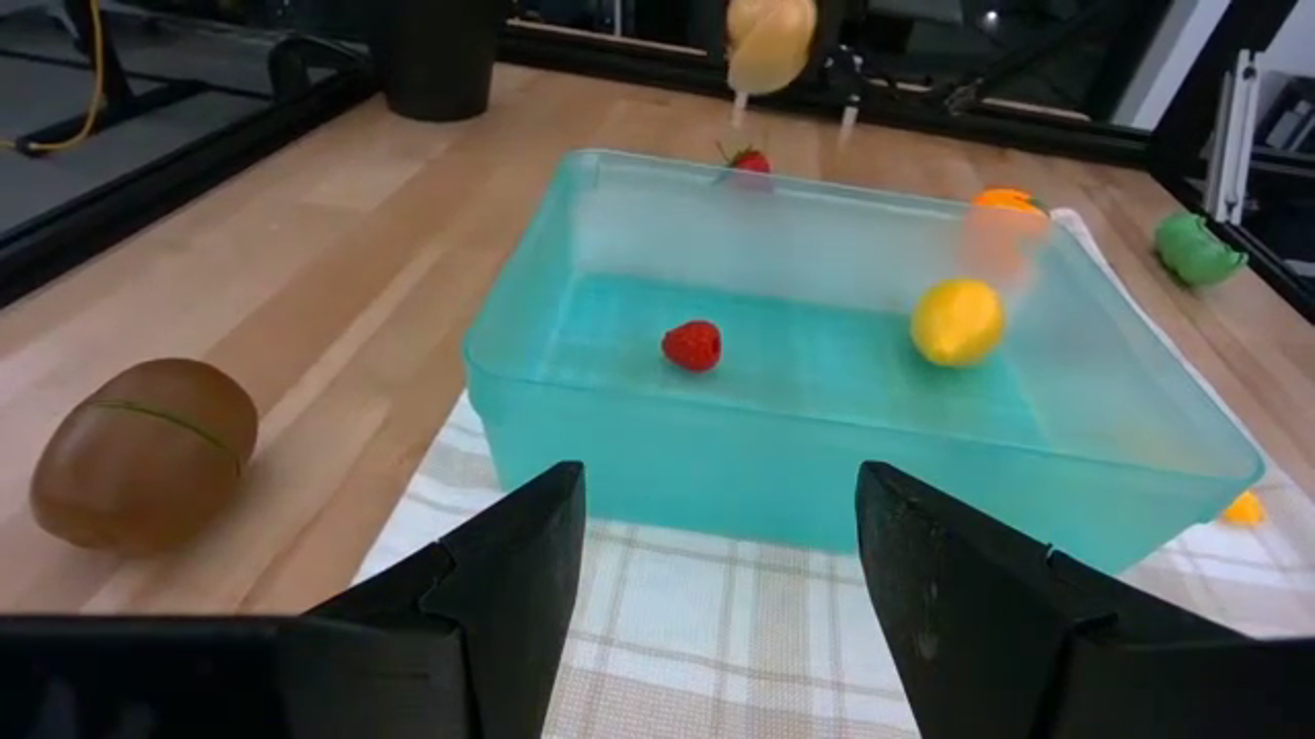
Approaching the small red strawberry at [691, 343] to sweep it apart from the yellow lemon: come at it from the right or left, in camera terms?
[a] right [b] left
a

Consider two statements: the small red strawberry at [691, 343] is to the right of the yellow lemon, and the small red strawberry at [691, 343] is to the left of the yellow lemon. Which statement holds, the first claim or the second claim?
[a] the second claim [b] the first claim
a

